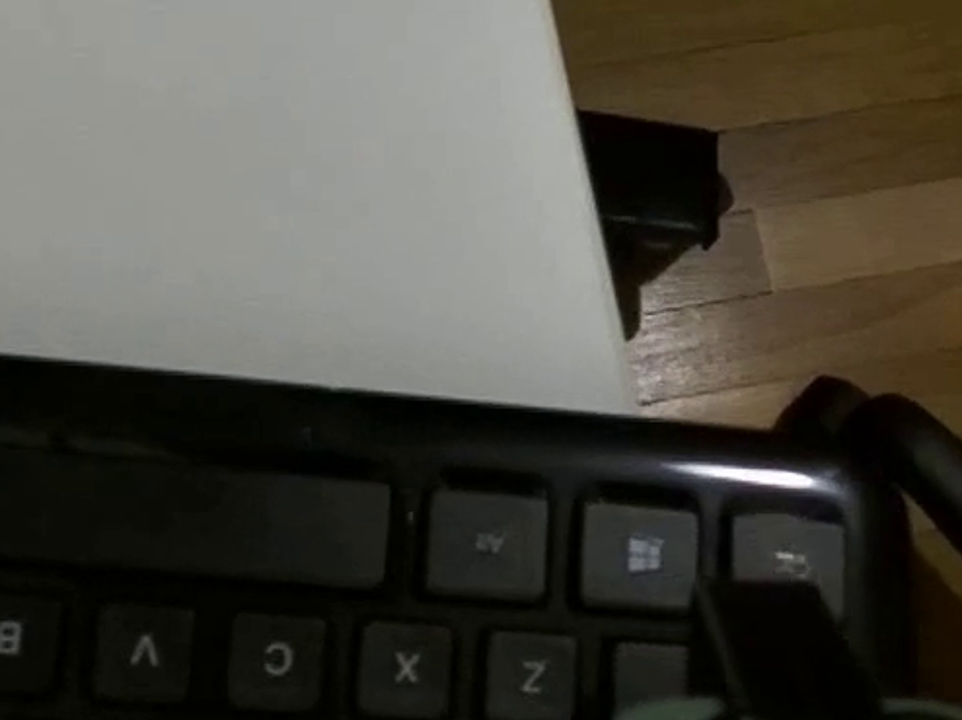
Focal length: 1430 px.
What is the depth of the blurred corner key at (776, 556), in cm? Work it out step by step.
Physical span: about 1.9 cm
Endpoints: (731, 546), (843, 571)
Apparent span = sqrt((843 - 731)^2 + (571 - 546)^2) = 115 px
Distance = focal length * physical span / apparent span = 1430 * 1.9 / 115 = 23.6 cm
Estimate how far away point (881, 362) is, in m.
1.052
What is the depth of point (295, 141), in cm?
24.1
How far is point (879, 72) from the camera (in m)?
1.078
